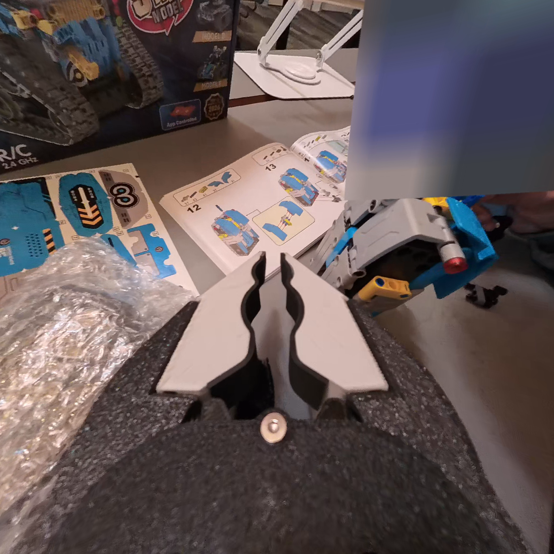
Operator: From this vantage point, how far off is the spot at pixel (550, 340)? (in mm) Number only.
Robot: 235
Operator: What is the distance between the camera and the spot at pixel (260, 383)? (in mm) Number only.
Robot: 157
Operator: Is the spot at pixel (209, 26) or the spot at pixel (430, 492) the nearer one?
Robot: spot at pixel (430, 492)
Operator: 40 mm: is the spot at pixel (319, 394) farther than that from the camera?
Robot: Yes.
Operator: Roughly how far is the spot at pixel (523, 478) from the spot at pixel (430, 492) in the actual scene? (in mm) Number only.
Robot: 213
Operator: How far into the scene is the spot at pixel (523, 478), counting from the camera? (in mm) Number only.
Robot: 162
